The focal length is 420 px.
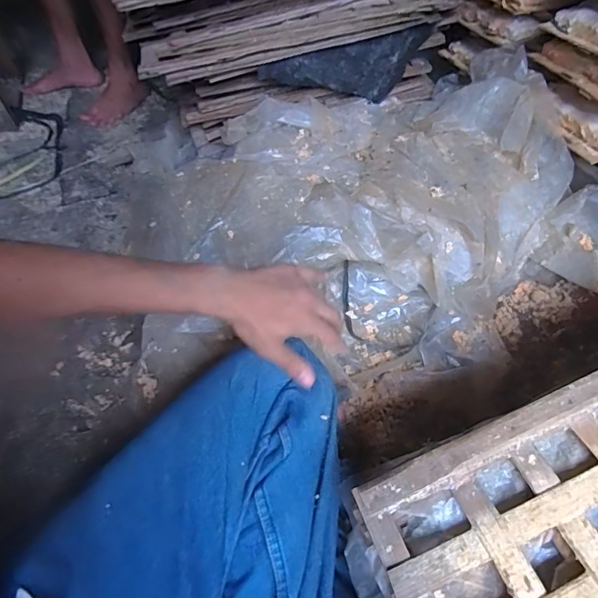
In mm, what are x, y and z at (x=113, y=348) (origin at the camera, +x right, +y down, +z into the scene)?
(-306, 85, 749)

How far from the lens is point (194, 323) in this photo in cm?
61.5

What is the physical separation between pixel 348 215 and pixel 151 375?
373 mm

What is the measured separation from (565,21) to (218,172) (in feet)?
1.99

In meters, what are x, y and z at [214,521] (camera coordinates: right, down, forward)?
(-0.072, 0.195, 0.372)

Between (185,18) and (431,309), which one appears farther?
(185,18)

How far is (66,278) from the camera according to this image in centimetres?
37.0

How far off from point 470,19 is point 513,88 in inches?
9.17

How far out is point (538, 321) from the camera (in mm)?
637

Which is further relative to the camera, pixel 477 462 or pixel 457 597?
pixel 477 462

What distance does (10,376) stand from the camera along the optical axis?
2.393 ft

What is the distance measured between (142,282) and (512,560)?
15.21 inches

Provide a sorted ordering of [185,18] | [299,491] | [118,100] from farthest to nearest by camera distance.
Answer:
[118,100]
[185,18]
[299,491]

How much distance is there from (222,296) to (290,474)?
0.602 feet

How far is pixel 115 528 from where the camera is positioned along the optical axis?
1.265ft

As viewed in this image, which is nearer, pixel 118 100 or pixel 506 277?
pixel 506 277

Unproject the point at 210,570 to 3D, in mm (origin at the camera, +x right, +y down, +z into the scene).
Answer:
(-71, 225, 352)

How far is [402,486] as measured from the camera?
0.35 metres

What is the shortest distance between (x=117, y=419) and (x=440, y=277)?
1.745ft

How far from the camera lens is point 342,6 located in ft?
2.63

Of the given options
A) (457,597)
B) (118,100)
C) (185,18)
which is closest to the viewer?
(457,597)

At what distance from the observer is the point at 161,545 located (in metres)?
0.36

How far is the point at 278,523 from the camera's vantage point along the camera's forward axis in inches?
15.23
